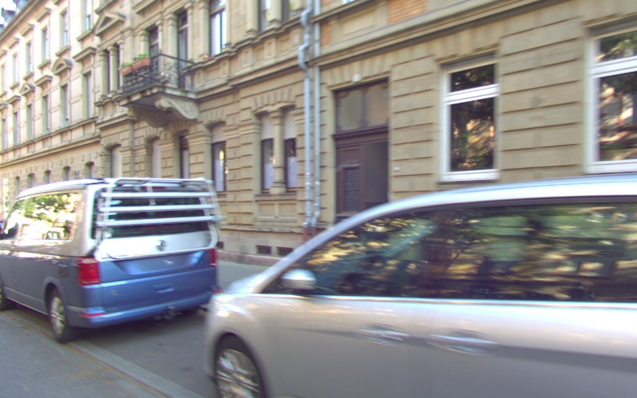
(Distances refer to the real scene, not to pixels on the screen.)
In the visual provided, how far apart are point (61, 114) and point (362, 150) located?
18.7 meters

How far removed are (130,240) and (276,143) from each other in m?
6.06

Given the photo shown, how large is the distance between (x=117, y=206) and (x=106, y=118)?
1405 cm

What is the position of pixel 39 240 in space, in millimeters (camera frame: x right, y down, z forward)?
(-3608, 529, 5795)

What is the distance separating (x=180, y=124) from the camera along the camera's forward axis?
14.0 meters

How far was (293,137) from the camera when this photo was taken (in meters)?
10.7

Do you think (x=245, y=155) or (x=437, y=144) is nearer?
(x=437, y=144)

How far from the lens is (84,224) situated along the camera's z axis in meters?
4.90

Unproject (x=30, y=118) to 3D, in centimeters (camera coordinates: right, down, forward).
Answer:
(-1642, -448, 2588)

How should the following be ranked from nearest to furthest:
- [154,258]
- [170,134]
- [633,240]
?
[633,240], [154,258], [170,134]

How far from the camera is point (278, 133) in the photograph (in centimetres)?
1084

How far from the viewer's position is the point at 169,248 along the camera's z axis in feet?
17.9

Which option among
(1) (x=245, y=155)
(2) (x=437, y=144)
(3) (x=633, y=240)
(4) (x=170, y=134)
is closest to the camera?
(3) (x=633, y=240)

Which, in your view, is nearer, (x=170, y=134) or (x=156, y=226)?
(x=156, y=226)

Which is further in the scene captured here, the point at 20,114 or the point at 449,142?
the point at 20,114

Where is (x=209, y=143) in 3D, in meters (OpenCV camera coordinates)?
(-3.25, -1.61, 13.29)

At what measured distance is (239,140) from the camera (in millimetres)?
11991

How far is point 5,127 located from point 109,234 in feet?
98.2

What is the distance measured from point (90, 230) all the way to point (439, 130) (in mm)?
5819

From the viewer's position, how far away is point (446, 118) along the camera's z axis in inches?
318

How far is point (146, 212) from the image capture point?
17.8 feet

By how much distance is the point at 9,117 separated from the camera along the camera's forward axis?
1121 inches

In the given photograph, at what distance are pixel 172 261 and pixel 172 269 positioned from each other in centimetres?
10
